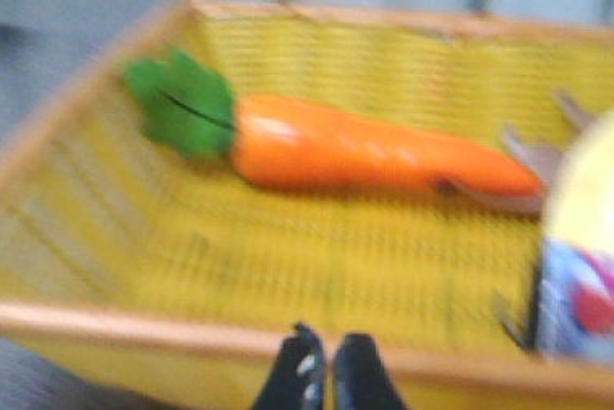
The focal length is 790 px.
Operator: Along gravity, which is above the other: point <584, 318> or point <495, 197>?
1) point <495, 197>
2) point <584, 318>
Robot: 2
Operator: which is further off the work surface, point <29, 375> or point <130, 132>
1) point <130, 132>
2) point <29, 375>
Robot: 1
